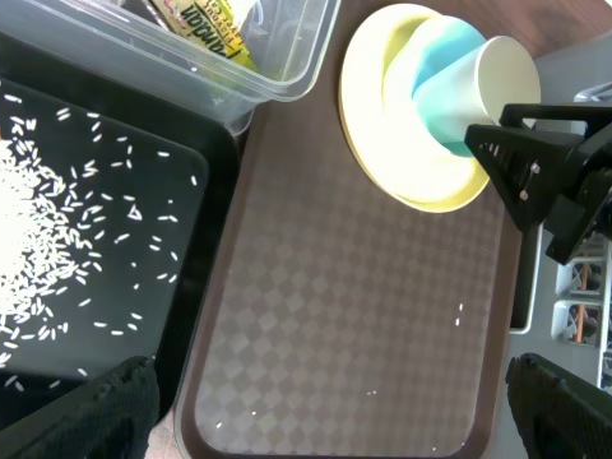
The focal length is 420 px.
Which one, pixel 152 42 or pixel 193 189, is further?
pixel 193 189

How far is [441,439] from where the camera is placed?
0.370 meters

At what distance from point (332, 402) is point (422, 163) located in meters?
0.219

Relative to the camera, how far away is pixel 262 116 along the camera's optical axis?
30.6 centimetres

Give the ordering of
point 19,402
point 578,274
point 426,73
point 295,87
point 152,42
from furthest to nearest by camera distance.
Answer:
point 578,274 > point 426,73 > point 19,402 > point 295,87 > point 152,42

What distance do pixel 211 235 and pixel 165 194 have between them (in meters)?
0.040

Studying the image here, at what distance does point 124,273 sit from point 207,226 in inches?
2.30

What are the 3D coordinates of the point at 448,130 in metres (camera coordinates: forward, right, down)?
(0.325, 0.114, -0.079)

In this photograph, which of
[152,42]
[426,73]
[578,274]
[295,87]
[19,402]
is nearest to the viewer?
[152,42]

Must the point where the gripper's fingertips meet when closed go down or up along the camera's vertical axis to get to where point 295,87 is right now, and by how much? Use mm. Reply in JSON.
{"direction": "up", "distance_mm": 108}

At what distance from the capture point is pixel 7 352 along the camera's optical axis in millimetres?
239

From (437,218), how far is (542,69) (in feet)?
0.779

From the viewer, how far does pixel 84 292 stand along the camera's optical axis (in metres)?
0.256

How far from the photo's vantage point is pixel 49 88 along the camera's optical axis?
25.0 cm

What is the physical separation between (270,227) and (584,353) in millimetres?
313

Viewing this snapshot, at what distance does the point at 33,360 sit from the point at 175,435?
0.093 metres

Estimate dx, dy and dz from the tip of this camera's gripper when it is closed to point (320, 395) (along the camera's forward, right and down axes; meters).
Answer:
(0.225, 0.007, 0.095)

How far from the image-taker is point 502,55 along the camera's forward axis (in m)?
0.298

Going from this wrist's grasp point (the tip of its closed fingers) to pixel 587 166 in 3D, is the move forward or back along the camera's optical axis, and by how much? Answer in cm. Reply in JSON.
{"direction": "forward", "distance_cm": 11.8}

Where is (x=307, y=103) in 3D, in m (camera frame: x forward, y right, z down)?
(0.329, 0.002, -0.100)

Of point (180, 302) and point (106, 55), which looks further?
point (180, 302)

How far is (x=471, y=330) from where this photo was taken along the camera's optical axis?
394 millimetres

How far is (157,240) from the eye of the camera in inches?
10.84

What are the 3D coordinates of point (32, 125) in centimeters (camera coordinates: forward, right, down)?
(25.0, -15.9, -6.1)

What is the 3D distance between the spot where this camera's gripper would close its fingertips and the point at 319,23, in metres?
0.188

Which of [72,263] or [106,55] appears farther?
[72,263]

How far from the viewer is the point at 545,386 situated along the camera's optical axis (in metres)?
0.076
